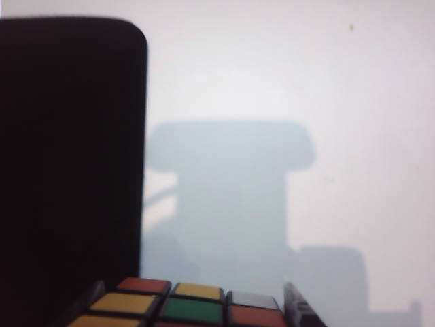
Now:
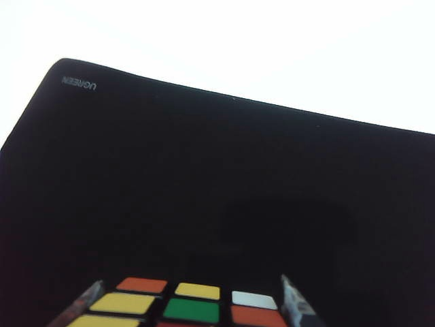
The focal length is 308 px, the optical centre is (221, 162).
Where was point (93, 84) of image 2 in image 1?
out of view
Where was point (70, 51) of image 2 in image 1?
out of view
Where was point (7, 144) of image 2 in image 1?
out of view
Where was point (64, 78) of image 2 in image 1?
out of view
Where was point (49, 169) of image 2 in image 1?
out of view
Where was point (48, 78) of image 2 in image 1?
out of view
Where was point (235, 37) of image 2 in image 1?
out of view
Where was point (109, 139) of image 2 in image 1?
out of view
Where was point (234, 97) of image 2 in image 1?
out of view
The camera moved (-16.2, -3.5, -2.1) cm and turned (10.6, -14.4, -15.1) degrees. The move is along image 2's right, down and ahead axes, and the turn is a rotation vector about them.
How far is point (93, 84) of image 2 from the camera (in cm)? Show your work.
Match in image 1: out of view, so can't triangulate
Depth by eye ≈ 27.4 cm
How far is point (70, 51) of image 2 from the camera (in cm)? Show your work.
Match in image 1: out of view, so can't triangulate
Depth by eye ≈ 29.9 cm
